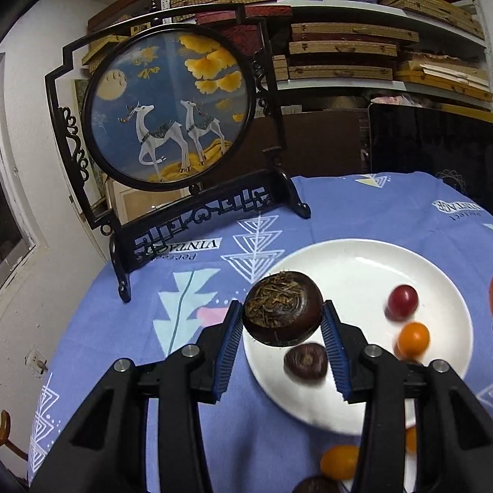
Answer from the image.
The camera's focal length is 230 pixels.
[request] Would nudging the camera rightward bring the white plate at <356, 274> closer to the middle of the view?
[reply] yes
[request] With sorted(objs, key=lambda o: o.x), would the white plate at <356, 274> appear before or after a detection at the image's centre column?
[reply] after
